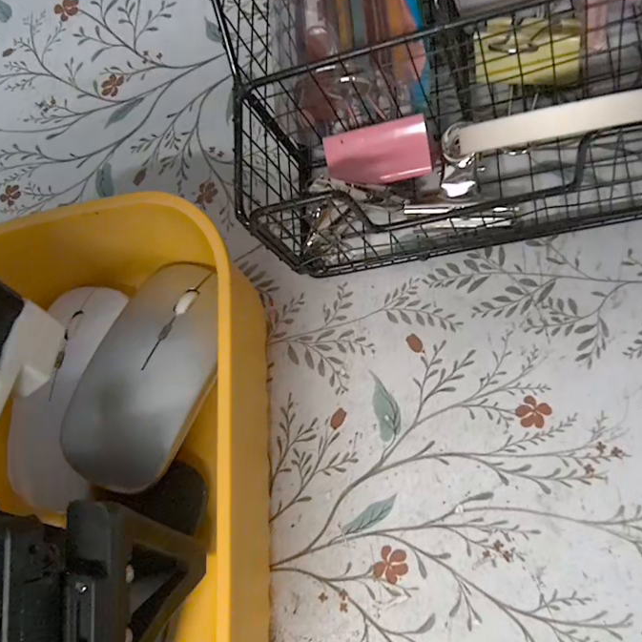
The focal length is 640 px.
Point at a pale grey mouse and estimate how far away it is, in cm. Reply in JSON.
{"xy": [147, 381], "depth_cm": 30.3}
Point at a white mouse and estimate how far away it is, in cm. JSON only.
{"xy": [45, 480], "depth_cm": 32.1}
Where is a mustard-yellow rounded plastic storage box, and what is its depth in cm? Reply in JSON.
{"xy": [109, 241], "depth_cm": 31.0}
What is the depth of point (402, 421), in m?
0.31
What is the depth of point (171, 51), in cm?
40.7
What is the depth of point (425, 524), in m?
0.29
